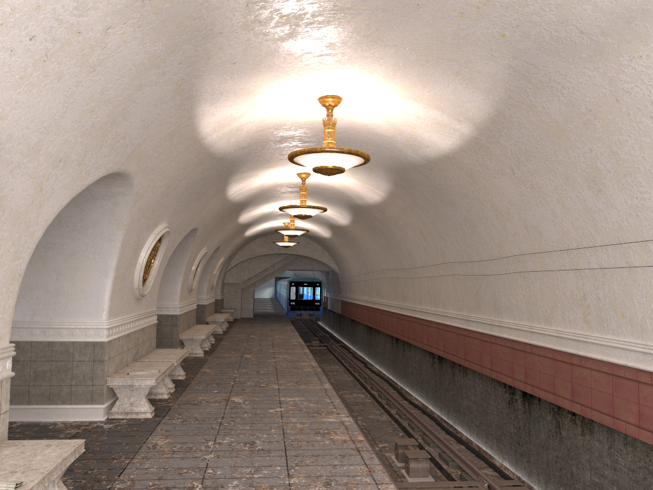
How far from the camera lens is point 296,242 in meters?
21.0

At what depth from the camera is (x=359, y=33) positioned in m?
5.13

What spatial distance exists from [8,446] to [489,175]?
19.3 feet

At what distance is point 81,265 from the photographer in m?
7.08

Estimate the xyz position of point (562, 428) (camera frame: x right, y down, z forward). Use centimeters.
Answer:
(293, 228, 702)

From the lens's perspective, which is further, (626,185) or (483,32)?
(626,185)

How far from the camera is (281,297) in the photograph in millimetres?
44543

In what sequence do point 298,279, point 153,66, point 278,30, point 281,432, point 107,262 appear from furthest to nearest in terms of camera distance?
point 298,279
point 107,262
point 281,432
point 278,30
point 153,66

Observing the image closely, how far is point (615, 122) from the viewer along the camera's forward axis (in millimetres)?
4685

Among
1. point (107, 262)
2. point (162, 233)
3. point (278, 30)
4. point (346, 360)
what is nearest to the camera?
point (278, 30)

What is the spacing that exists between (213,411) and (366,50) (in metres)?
5.01

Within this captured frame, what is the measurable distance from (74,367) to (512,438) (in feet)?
20.4

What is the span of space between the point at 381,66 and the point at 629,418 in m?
4.32

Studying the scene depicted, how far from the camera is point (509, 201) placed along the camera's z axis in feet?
23.8

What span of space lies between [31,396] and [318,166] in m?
4.52

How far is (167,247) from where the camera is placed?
32.8 feet

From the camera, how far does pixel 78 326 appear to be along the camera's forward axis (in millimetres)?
7067

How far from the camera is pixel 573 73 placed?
459 cm

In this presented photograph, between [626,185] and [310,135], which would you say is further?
[310,135]

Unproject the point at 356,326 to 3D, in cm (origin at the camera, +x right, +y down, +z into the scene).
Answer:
(121, 331, 2304)

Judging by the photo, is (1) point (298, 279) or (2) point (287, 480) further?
(1) point (298, 279)

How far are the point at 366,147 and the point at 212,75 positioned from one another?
4093mm

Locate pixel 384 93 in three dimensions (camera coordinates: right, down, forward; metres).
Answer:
(0.67, -1.76, 6.59)
